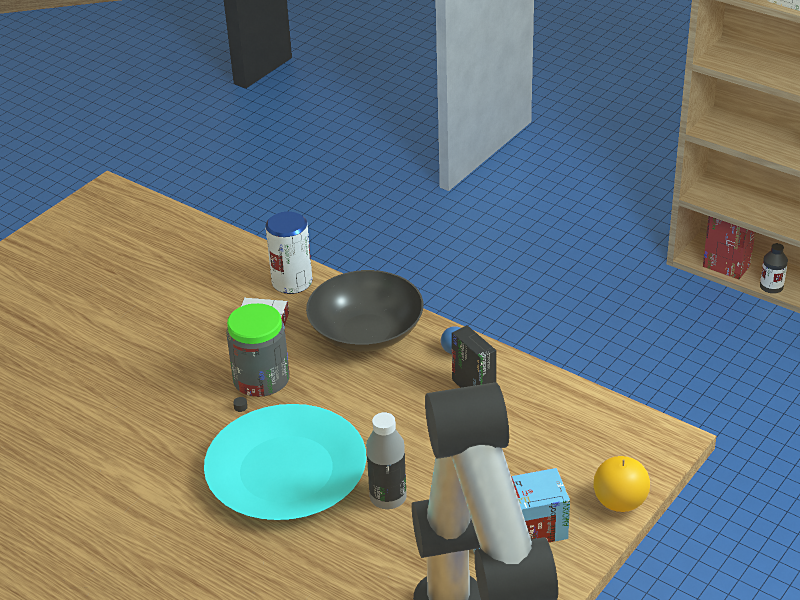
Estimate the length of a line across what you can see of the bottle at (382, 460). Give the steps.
Real span ≈ 4.9 cm
Opposite edges: (367, 461), (404, 460)
Span in the image = √((404 − 367)² + (461 − 460)²) = 37 px
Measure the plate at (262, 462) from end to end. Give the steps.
Real span ≈ 22.6 cm
Opposite edges: (204, 462), (365, 462)
Span in the image = 365 − 204 = 161 px
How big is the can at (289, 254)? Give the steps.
Real span ≈ 13.2 cm
Opposite edges: (285, 212), (293, 293)
Span in the image = √((293 − 285)² + (293 − 212)²) = 81 px
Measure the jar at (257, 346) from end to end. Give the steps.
Real span ≈ 13.6 cm
Opposite edges: (251, 304), (264, 395)
Span in the image = √((264 − 251)² + (395 − 304)²) = 92 px
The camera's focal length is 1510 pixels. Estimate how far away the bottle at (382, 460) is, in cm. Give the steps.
Distance from the camera = focal length × real span / span in the image = 1510 × 4.9 / 37 = 200.0 cm
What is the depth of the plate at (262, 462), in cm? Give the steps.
Distance from the camera = focal length × real span / span in the image = 1510 × 22.6 / 161 = 212.0 cm
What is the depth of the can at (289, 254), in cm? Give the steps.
Distance from the camera = focal length × real span / span in the image = 1510 × 13.2 / 81 = 246.1 cm
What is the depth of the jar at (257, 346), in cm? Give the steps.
Distance from the camera = focal length × real span / span in the image = 1510 × 13.6 / 92 = 223.2 cm
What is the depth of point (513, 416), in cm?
219.2
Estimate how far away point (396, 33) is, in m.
4.891
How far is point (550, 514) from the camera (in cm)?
196.6
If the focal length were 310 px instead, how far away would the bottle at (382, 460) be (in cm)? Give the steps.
Distance from the camera = focal length × real span / span in the image = 310 × 4.9 / 37 = 41.1 cm
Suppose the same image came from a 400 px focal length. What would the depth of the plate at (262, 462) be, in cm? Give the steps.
Distance from the camera = focal length × real span / span in the image = 400 × 22.6 / 161 = 56.1 cm
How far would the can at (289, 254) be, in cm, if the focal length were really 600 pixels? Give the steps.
Distance from the camera = focal length × real span / span in the image = 600 × 13.2 / 81 = 97.8 cm
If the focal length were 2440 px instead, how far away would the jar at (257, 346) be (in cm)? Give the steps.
Distance from the camera = focal length × real span / span in the image = 2440 × 13.6 / 92 = 360.7 cm
